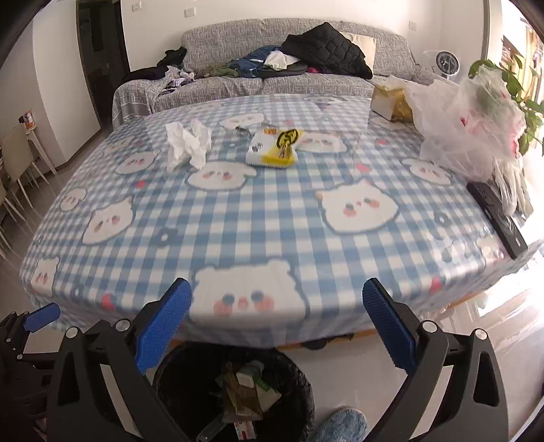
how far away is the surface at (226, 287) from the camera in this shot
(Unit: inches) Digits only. 7.1
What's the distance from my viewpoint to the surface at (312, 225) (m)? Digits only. 0.223
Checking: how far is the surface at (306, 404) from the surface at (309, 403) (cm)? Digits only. 0.6
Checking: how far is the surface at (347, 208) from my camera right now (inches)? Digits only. 9.3
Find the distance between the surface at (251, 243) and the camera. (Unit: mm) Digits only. 211
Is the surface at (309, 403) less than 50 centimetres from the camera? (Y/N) Y
